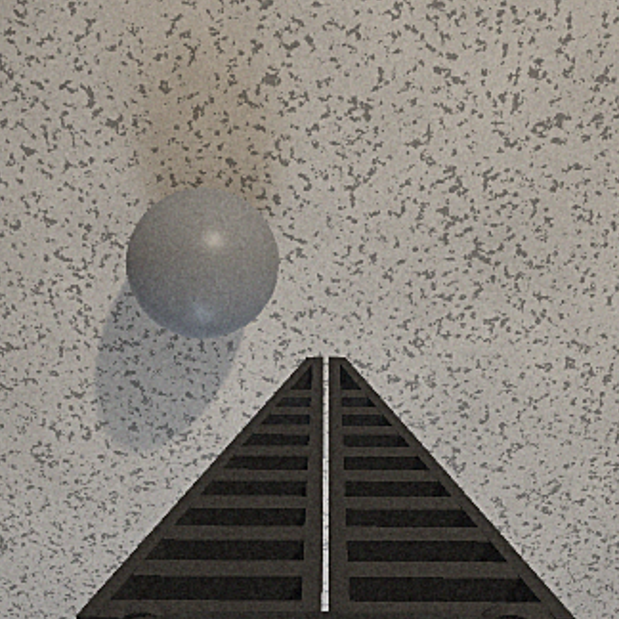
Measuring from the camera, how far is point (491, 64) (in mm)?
184

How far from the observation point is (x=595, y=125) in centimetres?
19.2

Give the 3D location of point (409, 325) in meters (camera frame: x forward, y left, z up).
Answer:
(0.225, -0.034, -0.005)

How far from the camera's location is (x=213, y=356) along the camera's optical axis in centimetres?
23.2

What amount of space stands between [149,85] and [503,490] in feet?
0.631

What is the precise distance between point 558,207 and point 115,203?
136 millimetres

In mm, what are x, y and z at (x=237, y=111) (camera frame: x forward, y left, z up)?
(191, 21, 57)

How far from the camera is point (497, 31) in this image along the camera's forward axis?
180mm

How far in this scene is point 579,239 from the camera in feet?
0.686

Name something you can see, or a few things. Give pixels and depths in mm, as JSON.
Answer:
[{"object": "ball", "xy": [203, 262], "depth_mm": 170}]

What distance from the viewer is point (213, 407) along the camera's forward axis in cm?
24.3

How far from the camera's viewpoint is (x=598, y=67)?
18.4 centimetres

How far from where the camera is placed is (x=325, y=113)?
19.1cm
